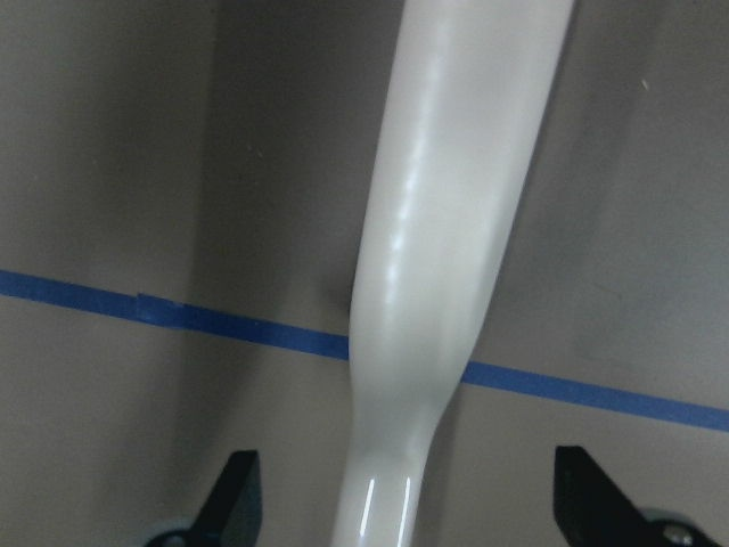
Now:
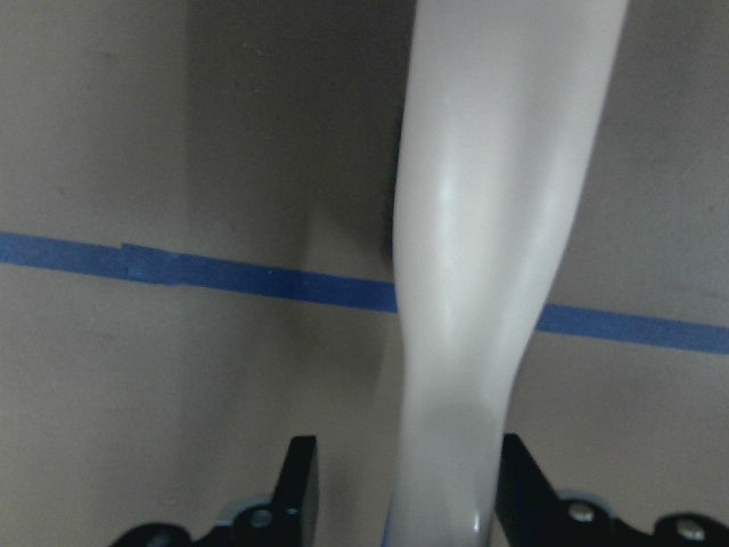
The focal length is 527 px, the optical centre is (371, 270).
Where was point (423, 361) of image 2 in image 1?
[363, 418]
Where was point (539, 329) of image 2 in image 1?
[475, 383]
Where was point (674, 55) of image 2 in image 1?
[592, 176]
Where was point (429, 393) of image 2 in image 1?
[366, 442]
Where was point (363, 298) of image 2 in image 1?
[332, 348]
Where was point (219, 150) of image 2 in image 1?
[222, 226]
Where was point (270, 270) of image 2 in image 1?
[257, 322]
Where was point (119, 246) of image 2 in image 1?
[135, 295]
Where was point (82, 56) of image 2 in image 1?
[119, 147]
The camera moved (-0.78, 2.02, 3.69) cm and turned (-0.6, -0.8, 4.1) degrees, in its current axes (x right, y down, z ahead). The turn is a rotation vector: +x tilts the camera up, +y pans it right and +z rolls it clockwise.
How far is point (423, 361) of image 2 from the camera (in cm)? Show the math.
Match in image 1: (363, 418)
Lens distortion: small
With the camera's turn undone = (363, 418) rotated by (0.6, 0.8, -4.1) degrees = (381, 412)
Parallax in y = 412 - 361 = 51 px
Pixels from centre = 412 - 270 = 142 px
Depth = (focal length * move down - pixels from centre * move ahead) / parallax = (527 * 2.02 - 142 * 3.69) / 51 = (1064.54 - 523.98) / 51 = 540.56 / 51 = 10.6 cm
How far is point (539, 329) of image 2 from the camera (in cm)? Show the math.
Match in image 1: (475, 383)
Lens distortion: small
With the camera's turn undone = (475, 383) rotated by (0.6, 0.8, -4.1) degrees = (490, 370)
Parallax in x = 490 - 539 = -49 px
Pixels from centre = 490 - 371 = 119 px
Depth = (focal length * move right - pixels from centre * move ahead) / parallax = (527 * (-0.78) - 119 * 3.69) / (-49) = (-411.06 - 439.11) / (-49) = -850.17 / (-49) = 17.4 cm
